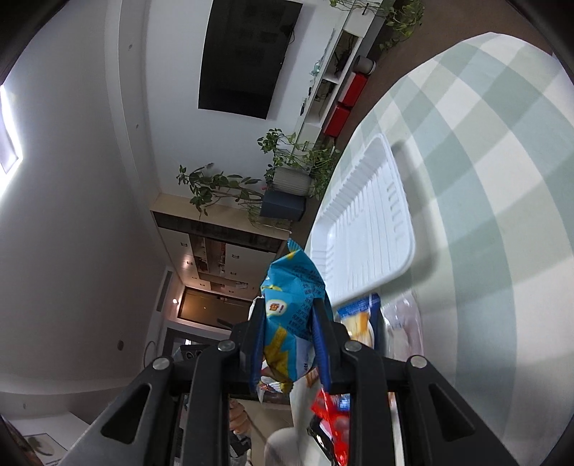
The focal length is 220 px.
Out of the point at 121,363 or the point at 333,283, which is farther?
the point at 121,363

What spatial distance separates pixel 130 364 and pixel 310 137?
511.5cm

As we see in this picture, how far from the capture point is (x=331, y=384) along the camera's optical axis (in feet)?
0.20

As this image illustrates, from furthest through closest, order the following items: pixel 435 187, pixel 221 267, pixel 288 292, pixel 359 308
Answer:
pixel 221 267 > pixel 359 308 > pixel 435 187 > pixel 288 292

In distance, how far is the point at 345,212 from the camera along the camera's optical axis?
39.0 centimetres

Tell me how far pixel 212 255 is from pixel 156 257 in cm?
137.8

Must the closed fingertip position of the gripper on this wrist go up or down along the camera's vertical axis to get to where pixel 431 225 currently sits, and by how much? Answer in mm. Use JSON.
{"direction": "up", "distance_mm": 60}

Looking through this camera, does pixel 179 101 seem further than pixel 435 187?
Yes

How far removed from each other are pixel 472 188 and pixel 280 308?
0.18 metres

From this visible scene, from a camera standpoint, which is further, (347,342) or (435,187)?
(435,187)

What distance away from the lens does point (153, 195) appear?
9.888ft

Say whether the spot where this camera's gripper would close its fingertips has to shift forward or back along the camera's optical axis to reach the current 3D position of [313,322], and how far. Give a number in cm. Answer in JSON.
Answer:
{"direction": "back", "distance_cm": 2.8}

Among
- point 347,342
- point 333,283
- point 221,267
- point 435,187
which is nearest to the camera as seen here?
point 347,342

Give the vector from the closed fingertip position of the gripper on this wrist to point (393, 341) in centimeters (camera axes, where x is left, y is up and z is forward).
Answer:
(-9.4, -4.7, 4.1)

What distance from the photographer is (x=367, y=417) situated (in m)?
0.04

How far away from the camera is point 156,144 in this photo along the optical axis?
2.37 m

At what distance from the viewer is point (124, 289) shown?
3057 mm

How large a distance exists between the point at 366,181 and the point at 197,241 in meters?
3.96

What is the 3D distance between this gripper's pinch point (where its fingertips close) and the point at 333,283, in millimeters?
251

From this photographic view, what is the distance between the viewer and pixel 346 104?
1.72 meters

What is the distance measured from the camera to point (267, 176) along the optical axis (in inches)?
100.62

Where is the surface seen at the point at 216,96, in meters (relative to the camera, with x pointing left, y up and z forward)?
(0.762, 1.629, 1.834)

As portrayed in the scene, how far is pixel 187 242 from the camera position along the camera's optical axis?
3876 millimetres

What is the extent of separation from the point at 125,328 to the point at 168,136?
3428 millimetres

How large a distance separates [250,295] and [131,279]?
9.985ft

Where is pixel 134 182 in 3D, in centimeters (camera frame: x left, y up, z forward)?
(224.5, 97.6, 253.9)

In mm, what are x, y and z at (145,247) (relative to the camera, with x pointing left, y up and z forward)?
(2765, 48, 3645)
